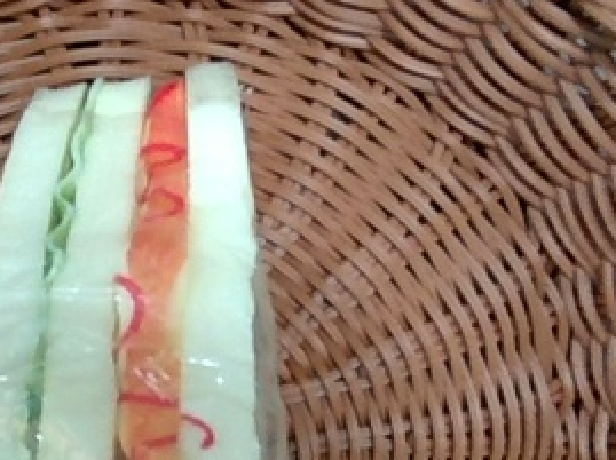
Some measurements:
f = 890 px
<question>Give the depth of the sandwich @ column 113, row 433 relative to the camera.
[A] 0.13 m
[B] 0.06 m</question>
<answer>A</answer>
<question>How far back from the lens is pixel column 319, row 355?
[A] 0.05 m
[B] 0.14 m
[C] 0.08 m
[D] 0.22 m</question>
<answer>D</answer>
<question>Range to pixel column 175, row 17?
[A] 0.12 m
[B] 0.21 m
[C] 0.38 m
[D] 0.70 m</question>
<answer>B</answer>
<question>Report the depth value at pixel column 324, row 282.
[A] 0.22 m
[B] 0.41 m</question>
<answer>A</answer>
